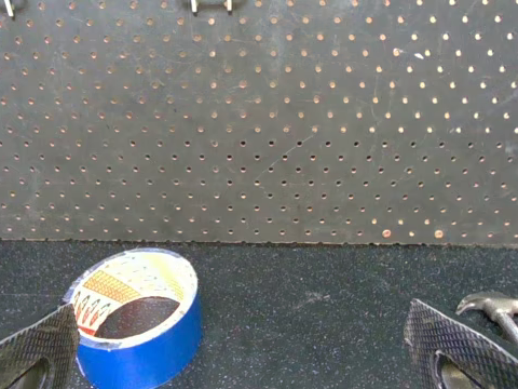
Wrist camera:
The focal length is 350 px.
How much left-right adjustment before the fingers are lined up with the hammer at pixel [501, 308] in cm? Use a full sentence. The left/right gap between the gripper fingers and the hammer at pixel [501, 308] measures 19.7cm right.
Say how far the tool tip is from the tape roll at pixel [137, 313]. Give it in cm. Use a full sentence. From the fingertips, the distance to the tape roll at pixel [137, 313] comes to 21.6cm.
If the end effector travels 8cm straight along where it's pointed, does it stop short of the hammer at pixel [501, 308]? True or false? true
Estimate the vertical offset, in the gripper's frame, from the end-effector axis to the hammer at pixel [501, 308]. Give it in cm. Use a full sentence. The TCP, moving up or down in the tool frame to center on the hammer at pixel [501, 308], needs to go 12.9cm down.
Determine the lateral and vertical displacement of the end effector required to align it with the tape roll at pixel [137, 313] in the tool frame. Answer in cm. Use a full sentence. The in-plane displacement from the gripper axis to the tape roll at pixel [137, 313] amounts to 8.8cm left and 14.5cm down.
